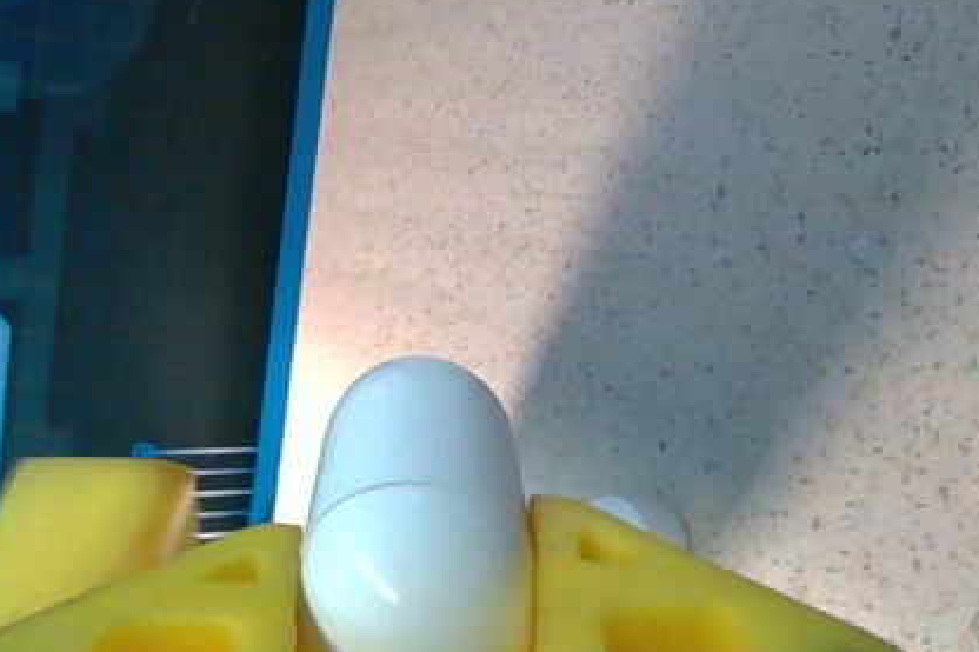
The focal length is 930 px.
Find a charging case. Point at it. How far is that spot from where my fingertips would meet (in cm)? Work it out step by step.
Where the fingertips would meet: at (410, 563), depth ≈ 9.3 cm
Charging case: at (413, 556), depth ≈ 7.4 cm
Forward = object depth − fingertip depth = 7.4 − 9.3 = -1.9 cm
Right of the fingertips ≈ 0.0 cm
Down from the fingertips ≈ -0.8 cm
Distance = √(forward² + right² + down²) = √((-1.9)² + 0.0² + (-0.8)²) = 2.1 cm
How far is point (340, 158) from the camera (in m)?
0.67
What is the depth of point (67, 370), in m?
0.70
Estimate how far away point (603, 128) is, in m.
0.42
